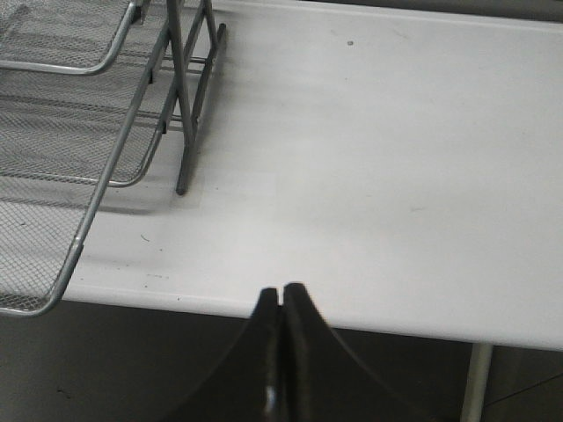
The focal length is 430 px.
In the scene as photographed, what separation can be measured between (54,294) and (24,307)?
2.8cm

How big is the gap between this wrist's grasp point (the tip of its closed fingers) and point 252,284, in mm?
285

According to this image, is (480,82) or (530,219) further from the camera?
(480,82)

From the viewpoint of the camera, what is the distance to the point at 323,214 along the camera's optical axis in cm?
44.1

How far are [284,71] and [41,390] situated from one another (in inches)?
36.66

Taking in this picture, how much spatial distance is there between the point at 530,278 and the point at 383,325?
151 millimetres

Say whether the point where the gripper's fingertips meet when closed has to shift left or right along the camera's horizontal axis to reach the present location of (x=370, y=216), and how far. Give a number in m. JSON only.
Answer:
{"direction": "right", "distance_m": 0.091}

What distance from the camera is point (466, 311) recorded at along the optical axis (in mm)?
390

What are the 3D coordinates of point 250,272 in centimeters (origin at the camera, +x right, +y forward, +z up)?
(-2.7, 40.3, -6.7)

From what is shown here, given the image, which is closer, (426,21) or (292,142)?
(292,142)

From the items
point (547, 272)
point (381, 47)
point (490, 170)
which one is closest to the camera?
point (547, 272)

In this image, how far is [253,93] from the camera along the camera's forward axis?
53.5 cm

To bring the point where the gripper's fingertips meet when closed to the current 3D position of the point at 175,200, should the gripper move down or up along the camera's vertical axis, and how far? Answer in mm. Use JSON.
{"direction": "up", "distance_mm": 33}

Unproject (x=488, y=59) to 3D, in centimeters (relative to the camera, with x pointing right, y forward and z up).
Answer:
(28.2, 58.7, 19.0)

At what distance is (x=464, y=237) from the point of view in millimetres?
432

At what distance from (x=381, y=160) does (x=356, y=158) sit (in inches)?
1.08

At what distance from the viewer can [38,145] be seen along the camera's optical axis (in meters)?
0.460

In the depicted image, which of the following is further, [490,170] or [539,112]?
[539,112]

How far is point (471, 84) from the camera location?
55.8 centimetres

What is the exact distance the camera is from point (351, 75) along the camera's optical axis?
1.838ft

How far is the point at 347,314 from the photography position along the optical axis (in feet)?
1.261

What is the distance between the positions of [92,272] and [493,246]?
381 mm

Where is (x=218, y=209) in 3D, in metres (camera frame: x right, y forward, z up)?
(-0.061, 0.440, -0.009)

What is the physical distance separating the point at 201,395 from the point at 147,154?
1.166ft

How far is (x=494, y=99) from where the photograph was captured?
0.544 metres

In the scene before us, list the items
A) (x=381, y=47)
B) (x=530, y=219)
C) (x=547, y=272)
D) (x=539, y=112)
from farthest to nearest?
1. (x=381, y=47)
2. (x=539, y=112)
3. (x=530, y=219)
4. (x=547, y=272)

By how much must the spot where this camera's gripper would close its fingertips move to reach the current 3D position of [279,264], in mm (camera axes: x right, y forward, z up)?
(-2, 292, -28)
